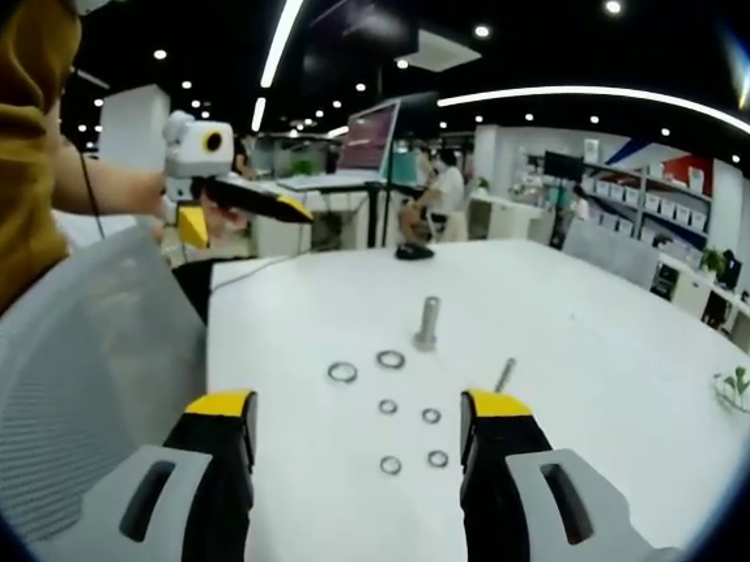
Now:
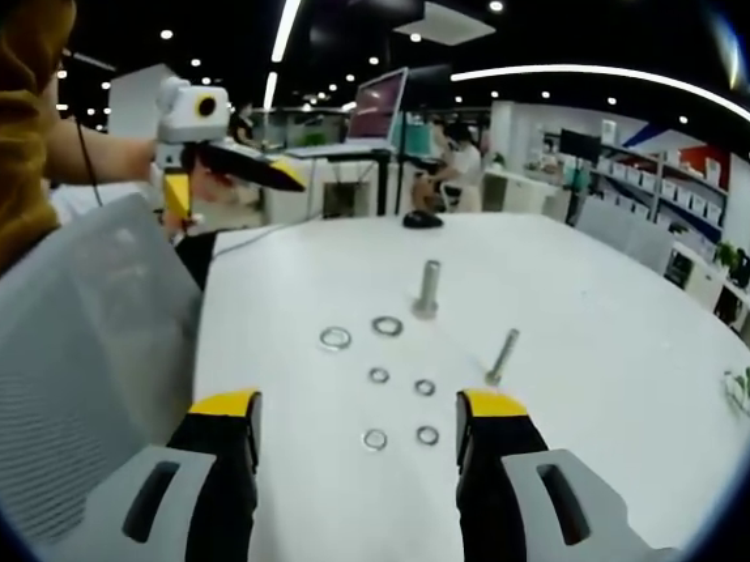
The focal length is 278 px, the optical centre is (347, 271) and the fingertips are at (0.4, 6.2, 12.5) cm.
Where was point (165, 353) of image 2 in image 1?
[174, 386]
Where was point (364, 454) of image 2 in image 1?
[376, 479]
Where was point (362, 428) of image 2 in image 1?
[374, 456]
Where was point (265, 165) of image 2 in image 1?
[273, 199]
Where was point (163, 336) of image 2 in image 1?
[172, 369]
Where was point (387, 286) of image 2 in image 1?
[387, 321]
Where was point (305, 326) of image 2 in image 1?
[311, 360]
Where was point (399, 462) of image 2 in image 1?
[409, 485]
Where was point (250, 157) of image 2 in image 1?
[256, 191]
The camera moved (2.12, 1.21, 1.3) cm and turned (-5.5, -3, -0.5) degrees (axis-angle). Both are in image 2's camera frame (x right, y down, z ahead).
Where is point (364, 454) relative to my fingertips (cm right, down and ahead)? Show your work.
Match in image 1: (376, 479)
Lens distortion: too large to triangulate
Depth by eye ~ 16.3 cm
Right of the camera ~ 1.2 cm
Down from the camera ~ 12.8 cm
Offset = (right, down, depth) - fingertips = (1.2, 12.8, 16.3) - (0.4, 6.2, 12.5) = (0.8, 6.6, 3.8) cm
Between the fingers? no
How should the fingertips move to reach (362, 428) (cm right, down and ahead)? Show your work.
Match in image 1: (374, 456)
Lens distortion: too large to triangulate
Depth by eye ~ 18.5 cm
Right of the camera ~ 1.1 cm
Down from the camera ~ 11.8 cm
Offset = (right, down, depth) - fingertips = (1.1, 11.8, 18.5) - (0.4, 6.2, 12.5) = (0.7, 5.6, 6.0) cm
Between the fingers? no
